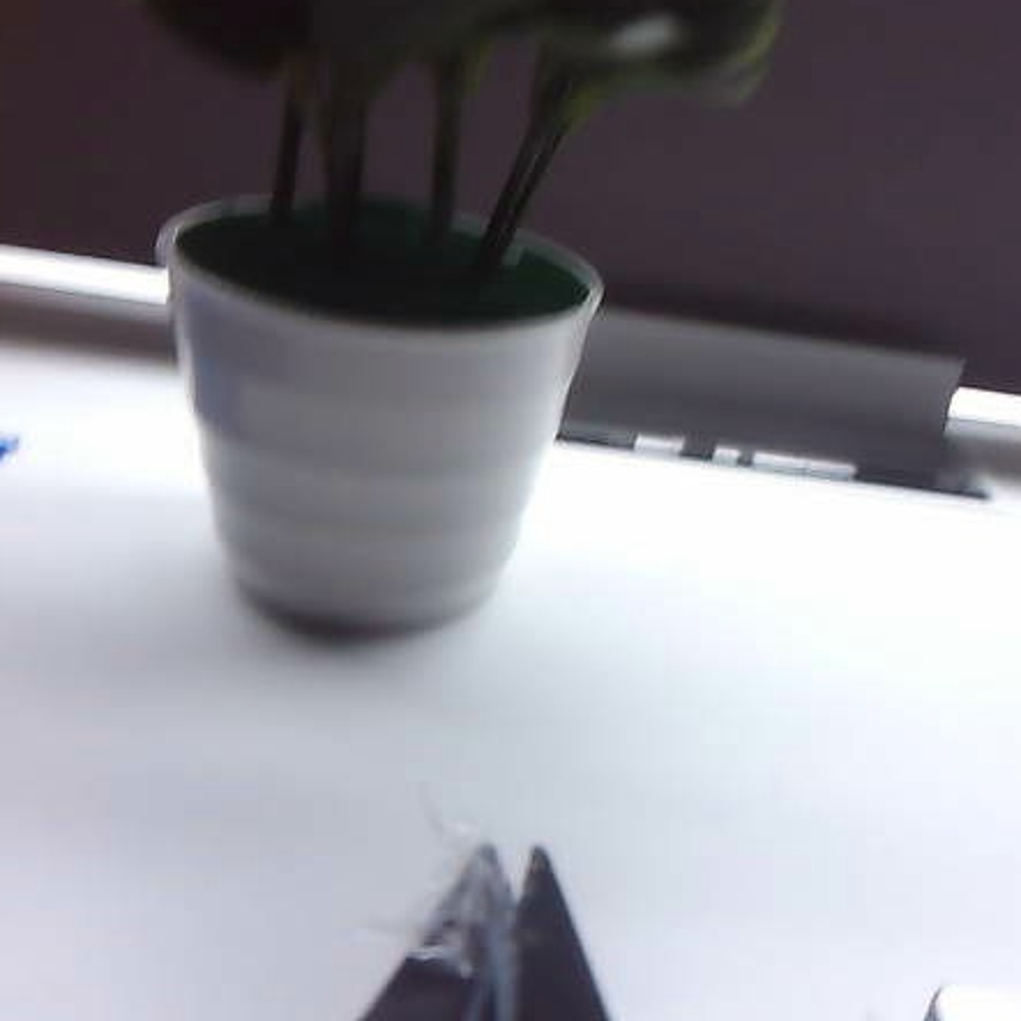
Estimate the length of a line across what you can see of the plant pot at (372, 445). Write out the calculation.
True span ~ 12.6 cm
Opposite edges: (193, 401), (547, 445)
Apparent span = sqrt((547 - 193)**2 + (445 - 401)**2) = 357 px
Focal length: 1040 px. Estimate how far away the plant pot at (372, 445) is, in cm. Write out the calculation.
Depth = focal length * true span / apparent span = 1040 * 12.6 / 357 = 36.7 cm
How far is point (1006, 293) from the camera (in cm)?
69.1
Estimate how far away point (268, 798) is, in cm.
32.0
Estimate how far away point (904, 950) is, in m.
0.307
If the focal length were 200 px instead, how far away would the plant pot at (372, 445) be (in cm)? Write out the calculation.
Depth = focal length * true span / apparent span = 200 * 12.6 / 357 = 7.1 cm
